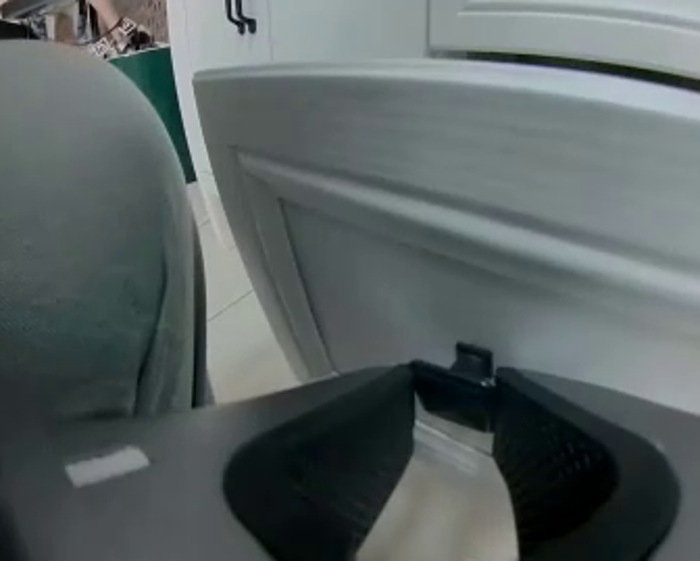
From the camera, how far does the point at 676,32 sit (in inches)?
3.39

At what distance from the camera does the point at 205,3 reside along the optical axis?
1.362ft

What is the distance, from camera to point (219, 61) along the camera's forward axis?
18.34 inches

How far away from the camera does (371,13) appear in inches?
9.44

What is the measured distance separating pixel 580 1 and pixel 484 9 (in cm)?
7.7

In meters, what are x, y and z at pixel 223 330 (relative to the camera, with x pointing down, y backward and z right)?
(0.106, -0.688, -0.262)

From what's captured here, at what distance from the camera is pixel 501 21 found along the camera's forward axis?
0.168 m

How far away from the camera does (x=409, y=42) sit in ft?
0.767

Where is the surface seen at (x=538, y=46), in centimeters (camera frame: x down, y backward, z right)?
(-17.2, -16.1, 13.0)

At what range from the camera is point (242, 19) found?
1.198 feet

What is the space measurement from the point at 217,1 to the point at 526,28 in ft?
1.602

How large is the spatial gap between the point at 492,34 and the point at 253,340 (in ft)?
2.052

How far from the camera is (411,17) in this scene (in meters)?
0.217

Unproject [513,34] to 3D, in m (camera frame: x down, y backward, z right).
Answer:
(-0.186, -0.168, 0.113)

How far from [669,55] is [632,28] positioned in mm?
33

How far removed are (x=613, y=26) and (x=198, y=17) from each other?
0.633 m

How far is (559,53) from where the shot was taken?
153 mm
